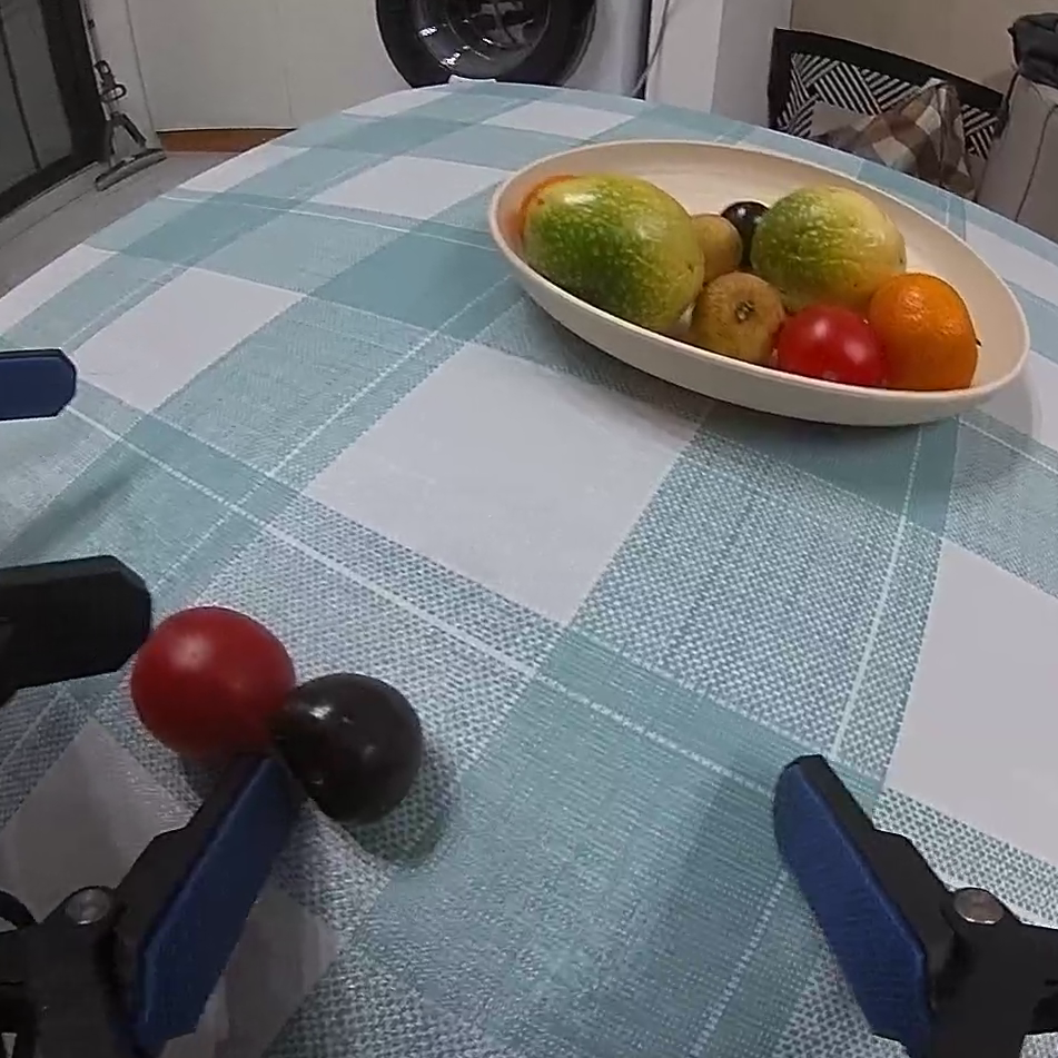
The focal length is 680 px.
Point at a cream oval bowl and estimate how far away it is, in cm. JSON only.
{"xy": [1006, 368], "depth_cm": 16.0}
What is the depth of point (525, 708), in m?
0.123
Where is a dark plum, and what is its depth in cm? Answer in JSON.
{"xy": [349, 744], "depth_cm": 9.9}
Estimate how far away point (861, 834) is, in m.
0.083
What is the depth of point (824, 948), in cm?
9.5
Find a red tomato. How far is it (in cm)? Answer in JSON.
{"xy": [210, 678], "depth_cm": 10.0}
